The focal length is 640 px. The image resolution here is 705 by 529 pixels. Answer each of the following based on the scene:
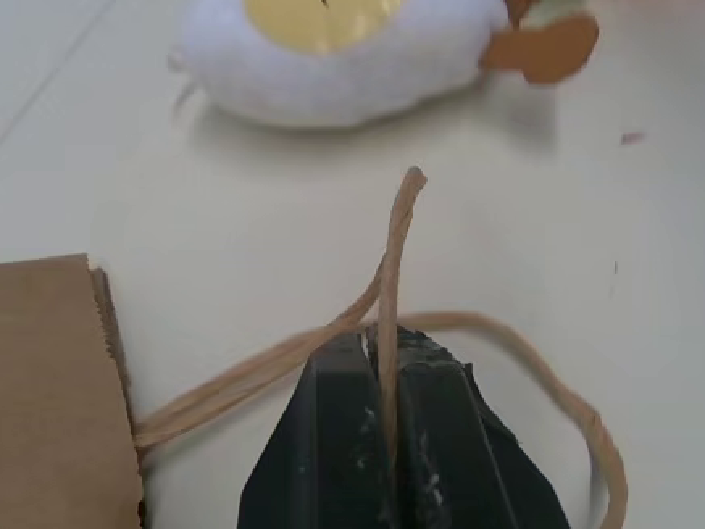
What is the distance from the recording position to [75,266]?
16.2 cm

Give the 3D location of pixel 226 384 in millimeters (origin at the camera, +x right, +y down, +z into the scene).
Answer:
(-29, 28, 148)

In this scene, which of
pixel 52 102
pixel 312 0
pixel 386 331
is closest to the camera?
pixel 386 331

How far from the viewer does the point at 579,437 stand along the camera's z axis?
12.8 centimetres

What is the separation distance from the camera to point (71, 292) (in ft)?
0.51

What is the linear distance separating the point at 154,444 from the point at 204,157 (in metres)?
0.11

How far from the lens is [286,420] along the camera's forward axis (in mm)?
73

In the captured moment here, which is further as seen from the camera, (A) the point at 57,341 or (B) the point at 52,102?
(B) the point at 52,102

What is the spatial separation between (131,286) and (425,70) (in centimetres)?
10.1

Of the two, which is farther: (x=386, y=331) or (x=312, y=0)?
(x=312, y=0)

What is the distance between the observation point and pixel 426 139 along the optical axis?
0.20 meters

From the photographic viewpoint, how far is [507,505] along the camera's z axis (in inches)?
2.41

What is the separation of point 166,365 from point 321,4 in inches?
3.99

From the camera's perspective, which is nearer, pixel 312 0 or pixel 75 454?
pixel 75 454

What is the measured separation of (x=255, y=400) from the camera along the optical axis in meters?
0.15

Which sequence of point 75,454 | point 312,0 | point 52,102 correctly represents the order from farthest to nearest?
1. point 52,102
2. point 312,0
3. point 75,454

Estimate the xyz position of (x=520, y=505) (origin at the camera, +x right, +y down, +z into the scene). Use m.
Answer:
(0.016, 0.024, 0.062)

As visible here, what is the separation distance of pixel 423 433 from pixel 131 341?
121 millimetres

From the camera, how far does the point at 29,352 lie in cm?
14.3

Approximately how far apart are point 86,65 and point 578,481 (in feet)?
0.84

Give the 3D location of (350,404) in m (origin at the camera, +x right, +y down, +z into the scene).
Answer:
(0.000, 0.015, 0.070)

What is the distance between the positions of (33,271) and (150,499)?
0.214 ft

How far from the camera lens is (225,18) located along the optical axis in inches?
7.12
